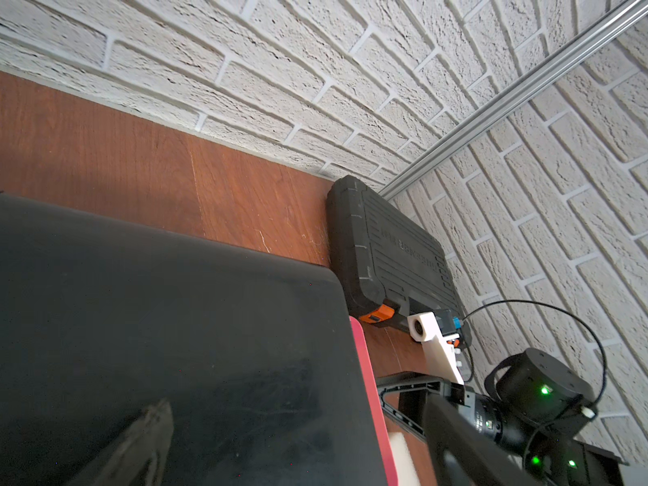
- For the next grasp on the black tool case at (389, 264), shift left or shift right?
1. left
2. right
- 2.
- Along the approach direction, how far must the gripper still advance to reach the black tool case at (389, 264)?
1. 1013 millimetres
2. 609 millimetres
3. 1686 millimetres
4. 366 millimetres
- 4.
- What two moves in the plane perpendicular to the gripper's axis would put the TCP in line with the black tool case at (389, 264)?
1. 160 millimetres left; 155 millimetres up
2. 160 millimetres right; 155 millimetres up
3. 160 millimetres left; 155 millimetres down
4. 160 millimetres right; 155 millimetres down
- 4.
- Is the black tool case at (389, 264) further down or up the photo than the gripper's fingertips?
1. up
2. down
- 1.
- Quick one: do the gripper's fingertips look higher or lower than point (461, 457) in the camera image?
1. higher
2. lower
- 1.
